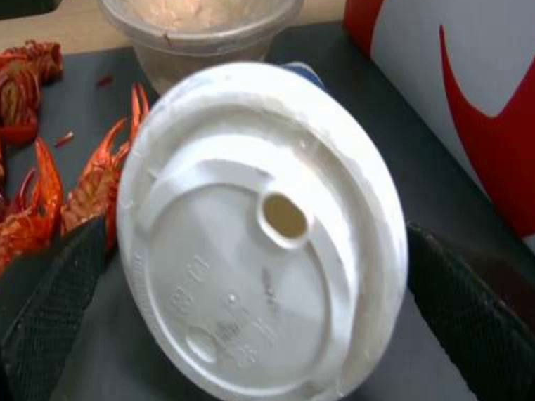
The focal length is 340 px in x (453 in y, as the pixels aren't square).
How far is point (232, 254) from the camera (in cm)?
8.8
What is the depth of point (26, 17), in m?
0.472
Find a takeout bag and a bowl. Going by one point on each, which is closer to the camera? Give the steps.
Takeout bag: at (457, 29), depth ≈ 18.2 cm
Bowl: at (192, 14), depth ≈ 32.7 cm
Compare the depths: 18.2 < 32.7
Closer to the camera: takeout bag
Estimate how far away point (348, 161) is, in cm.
8.3
